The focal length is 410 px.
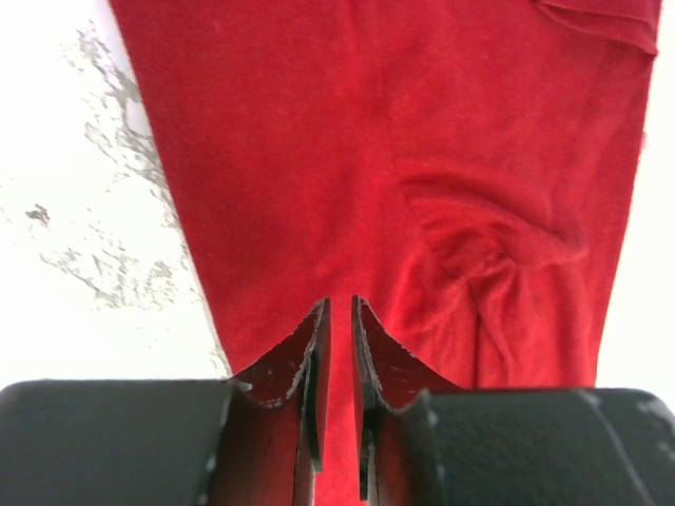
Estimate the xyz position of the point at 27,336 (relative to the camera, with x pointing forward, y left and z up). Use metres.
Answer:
(0.137, 0.106, -0.028)

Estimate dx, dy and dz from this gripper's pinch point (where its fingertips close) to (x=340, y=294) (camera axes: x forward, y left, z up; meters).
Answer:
(0.027, 0.000, 0.002)

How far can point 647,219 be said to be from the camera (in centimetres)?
27.5

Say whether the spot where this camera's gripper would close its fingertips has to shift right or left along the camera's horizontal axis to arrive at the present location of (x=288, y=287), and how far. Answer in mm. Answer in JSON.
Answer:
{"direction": "left", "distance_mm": 20}

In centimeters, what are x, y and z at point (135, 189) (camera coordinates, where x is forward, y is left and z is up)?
(13.5, 6.8, 2.2)

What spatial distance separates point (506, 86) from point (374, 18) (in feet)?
0.22

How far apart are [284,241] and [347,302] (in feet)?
0.14

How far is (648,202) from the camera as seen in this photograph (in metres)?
0.27

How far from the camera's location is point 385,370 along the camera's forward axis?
0.08 m

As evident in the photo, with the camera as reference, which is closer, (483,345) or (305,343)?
(305,343)

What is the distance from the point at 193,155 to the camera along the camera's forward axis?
0.442 feet

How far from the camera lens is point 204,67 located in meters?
0.13

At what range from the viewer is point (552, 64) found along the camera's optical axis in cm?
18.1

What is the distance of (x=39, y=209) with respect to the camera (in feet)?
0.41

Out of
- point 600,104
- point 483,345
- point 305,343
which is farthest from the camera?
point 483,345

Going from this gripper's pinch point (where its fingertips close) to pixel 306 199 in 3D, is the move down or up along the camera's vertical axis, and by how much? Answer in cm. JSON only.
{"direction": "up", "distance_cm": 3.9}

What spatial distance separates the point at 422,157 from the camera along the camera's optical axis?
0.17 meters

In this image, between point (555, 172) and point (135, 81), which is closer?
point (135, 81)

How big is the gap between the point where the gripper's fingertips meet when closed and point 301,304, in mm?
28

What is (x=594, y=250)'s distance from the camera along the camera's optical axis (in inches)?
9.66

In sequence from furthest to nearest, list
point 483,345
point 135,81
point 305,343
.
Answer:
point 483,345 → point 135,81 → point 305,343

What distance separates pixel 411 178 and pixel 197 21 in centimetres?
9.5

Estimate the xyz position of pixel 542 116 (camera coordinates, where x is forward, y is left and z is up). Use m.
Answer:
(0.189, -0.092, 0.064)

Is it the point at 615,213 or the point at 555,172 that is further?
the point at 615,213

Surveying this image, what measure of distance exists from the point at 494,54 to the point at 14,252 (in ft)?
0.61

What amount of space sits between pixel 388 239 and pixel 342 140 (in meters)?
0.05

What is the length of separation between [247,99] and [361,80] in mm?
42
